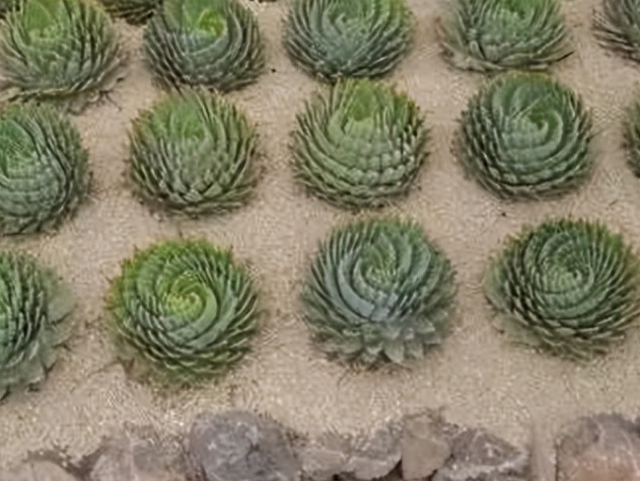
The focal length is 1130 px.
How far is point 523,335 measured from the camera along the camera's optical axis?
314cm

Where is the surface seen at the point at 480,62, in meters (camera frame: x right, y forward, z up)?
(0.51, 3.66, 0.57)

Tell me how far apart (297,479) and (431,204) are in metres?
0.91

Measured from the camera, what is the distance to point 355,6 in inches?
141

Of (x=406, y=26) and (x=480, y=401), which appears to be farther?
(x=406, y=26)

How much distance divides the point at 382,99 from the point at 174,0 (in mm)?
797

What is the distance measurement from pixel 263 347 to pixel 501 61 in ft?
4.15

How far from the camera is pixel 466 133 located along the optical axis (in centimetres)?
341

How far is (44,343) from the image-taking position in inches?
117

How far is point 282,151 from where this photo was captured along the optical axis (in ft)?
11.4

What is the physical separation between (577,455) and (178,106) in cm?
145

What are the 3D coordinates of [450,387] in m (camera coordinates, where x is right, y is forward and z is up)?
(0.35, 3.08, -0.39)

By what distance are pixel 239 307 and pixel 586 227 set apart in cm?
96

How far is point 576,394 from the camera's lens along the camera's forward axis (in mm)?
3095

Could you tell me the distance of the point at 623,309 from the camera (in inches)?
121

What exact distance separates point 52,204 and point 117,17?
907 millimetres

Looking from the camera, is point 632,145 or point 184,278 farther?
point 632,145

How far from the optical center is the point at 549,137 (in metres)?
3.33

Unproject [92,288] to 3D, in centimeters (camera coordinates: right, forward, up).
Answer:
(-64, 316, -14)

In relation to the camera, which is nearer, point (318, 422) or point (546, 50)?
point (318, 422)

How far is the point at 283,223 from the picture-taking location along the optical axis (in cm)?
331
